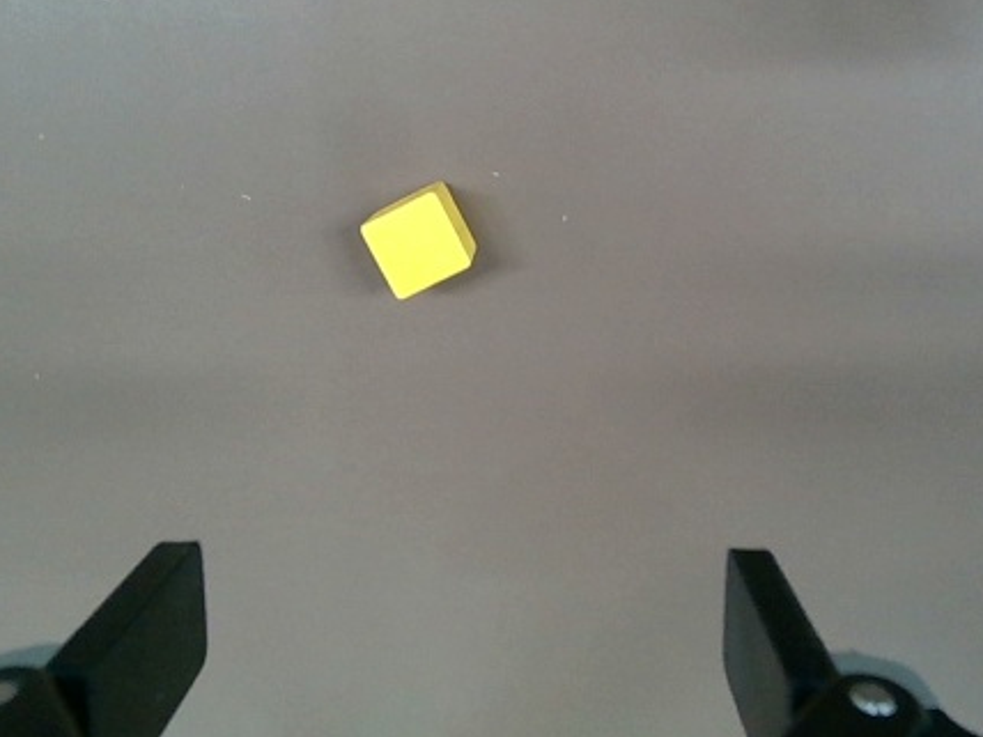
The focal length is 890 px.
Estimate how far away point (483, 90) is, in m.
0.543
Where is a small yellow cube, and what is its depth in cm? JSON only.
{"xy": [421, 242], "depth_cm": 50.9}
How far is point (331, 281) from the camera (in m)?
0.568
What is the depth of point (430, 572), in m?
0.611
